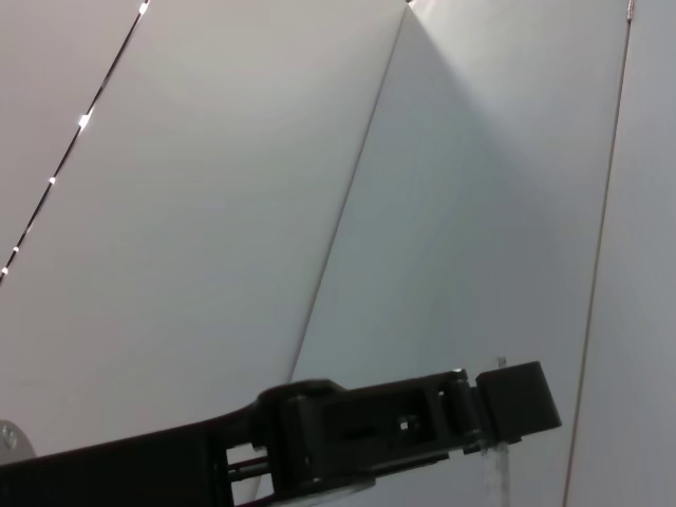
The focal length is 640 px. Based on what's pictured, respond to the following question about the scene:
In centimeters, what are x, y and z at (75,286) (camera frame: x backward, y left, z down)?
(-68.9, 28.8, 3.3)

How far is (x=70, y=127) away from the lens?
0.722m

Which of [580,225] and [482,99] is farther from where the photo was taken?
[482,99]

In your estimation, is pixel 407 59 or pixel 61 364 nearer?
pixel 61 364

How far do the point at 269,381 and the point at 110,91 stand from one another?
0.401 m

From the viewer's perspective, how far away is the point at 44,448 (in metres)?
0.646

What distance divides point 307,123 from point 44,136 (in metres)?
0.356

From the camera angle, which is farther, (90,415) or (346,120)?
(346,120)

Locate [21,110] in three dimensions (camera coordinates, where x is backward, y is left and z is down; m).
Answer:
(-0.690, 0.345, -0.155)

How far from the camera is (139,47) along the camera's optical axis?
2.576 feet

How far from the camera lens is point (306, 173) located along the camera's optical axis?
908 mm

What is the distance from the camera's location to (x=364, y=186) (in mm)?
923

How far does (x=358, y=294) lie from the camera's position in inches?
32.16

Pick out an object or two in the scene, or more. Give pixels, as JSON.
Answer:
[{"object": "thin clear strip", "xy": [496, 454]}]

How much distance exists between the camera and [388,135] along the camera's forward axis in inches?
36.98

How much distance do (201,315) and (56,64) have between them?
326 mm

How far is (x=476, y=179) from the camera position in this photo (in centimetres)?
75.1

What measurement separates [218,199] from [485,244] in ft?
1.123
